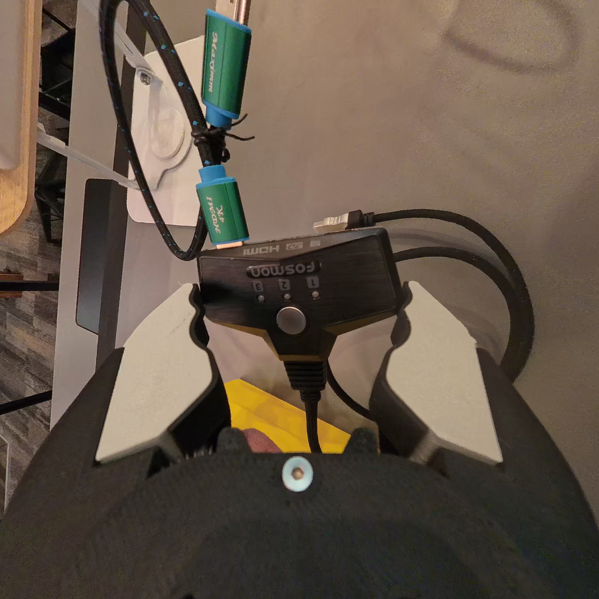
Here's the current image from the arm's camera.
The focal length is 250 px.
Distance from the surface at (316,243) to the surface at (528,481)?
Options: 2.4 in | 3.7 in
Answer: 3.7 in
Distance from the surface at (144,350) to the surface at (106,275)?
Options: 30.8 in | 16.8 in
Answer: 16.8 in
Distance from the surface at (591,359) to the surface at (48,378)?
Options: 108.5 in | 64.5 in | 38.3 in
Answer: 108.5 in
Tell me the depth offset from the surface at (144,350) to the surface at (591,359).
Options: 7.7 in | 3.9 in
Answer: 3.9 in
